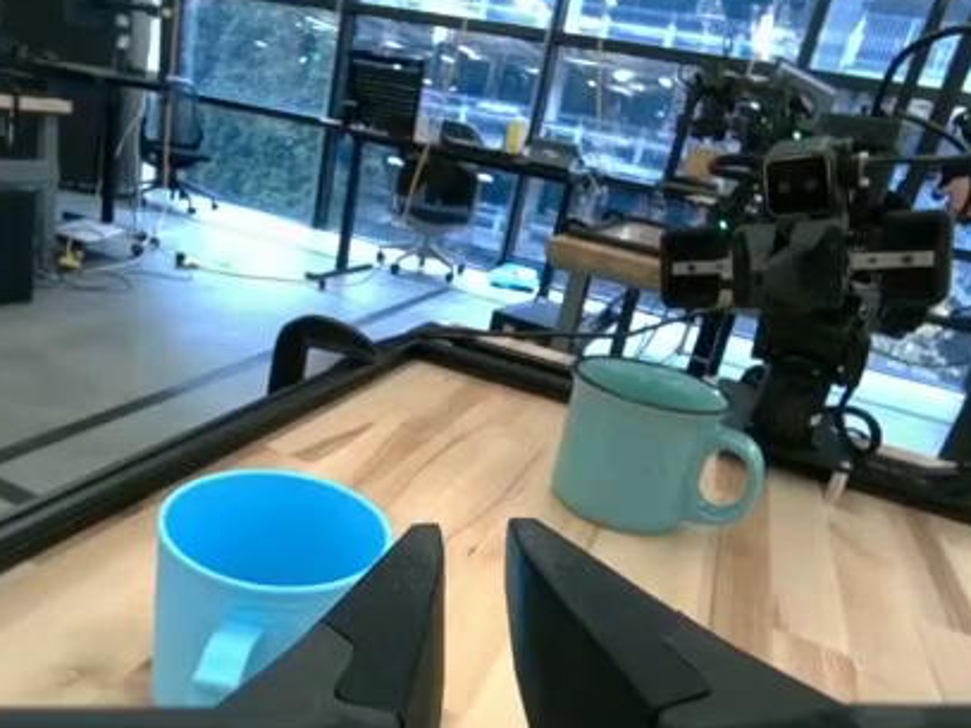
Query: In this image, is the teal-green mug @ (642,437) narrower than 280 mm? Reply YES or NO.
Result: YES
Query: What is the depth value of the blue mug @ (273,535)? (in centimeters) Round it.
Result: 33 cm
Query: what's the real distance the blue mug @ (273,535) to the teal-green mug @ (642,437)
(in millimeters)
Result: 280 mm
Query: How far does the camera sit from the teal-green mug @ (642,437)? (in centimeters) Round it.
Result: 51 cm
